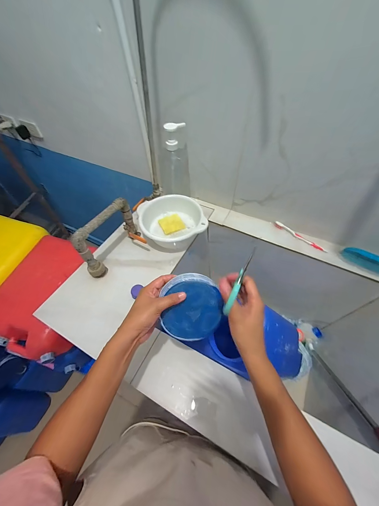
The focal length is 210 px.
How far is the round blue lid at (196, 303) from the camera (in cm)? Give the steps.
Edge pixels: (191, 273), (191, 341)
Physical size ≈ 12.7 cm
Size in the image = 341 - 273 = 68 px
Distance from the camera = focal length * physical size / size in the image = 210 * 12.7 / 68 = 39.2 cm
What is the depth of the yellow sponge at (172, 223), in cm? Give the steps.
Edge pixels: (160, 228), (182, 219)
Physical size ≈ 7.8 cm
Size in the image = sqrt((182 - 160)^2 + (228 - 219)^2) = 24 px
Distance from the camera = focal length * physical size / size in the image = 210 * 7.8 / 24 = 68.2 cm
